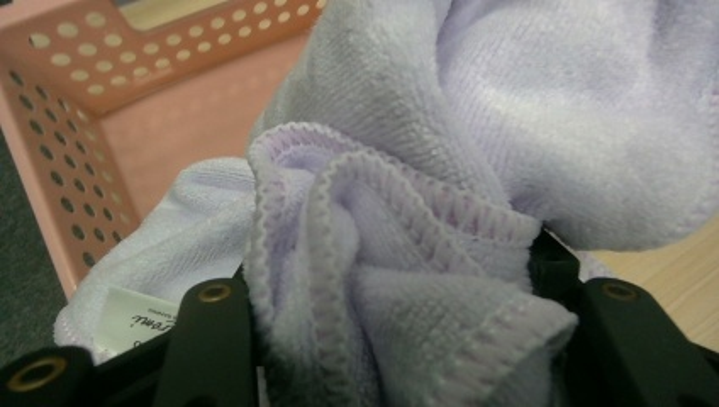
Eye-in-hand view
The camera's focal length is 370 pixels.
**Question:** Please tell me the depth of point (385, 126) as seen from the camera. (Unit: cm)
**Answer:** About 8 centimetres.

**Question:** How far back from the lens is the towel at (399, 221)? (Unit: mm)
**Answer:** 77 millimetres.

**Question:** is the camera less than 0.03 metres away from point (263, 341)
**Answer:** No

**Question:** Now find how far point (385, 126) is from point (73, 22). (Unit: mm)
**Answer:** Approximately 222 millimetres.

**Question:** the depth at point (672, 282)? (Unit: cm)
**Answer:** Roughly 28 centimetres from the viewpoint.

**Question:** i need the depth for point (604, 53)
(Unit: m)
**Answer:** I'd estimate 0.07 metres.

